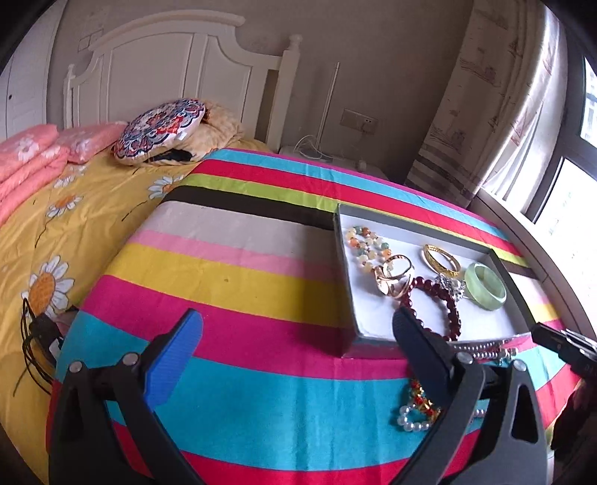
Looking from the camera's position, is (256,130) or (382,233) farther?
(256,130)

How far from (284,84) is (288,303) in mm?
977

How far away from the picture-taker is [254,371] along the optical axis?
0.420 ft

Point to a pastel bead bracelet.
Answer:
(367, 243)

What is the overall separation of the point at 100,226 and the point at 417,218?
0.645m

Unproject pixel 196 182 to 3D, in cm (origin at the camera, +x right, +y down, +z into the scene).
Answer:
(-14.3, -8.9, 29.4)

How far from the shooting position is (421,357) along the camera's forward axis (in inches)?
3.02

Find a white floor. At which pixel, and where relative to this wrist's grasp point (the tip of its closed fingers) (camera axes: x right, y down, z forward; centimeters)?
(369, 306), offset (6.2, 1.7, 5.5)

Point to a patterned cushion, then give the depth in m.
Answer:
(160, 131), 0.558 m

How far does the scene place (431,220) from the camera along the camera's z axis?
0.370m

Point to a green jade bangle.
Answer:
(485, 285)

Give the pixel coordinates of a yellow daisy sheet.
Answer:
(56,231)

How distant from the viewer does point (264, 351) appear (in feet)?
0.461

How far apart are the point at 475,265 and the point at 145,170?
89.9cm

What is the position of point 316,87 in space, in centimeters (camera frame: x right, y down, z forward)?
(8.4, -70.7, 85.0)

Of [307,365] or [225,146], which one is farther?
[225,146]

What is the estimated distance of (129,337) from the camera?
119 mm

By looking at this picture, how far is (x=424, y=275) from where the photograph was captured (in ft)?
0.770

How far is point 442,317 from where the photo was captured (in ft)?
0.621

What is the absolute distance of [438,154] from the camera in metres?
0.737

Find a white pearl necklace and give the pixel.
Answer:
(410, 419)

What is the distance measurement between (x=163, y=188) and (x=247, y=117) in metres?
0.577

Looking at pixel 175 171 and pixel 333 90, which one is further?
pixel 333 90
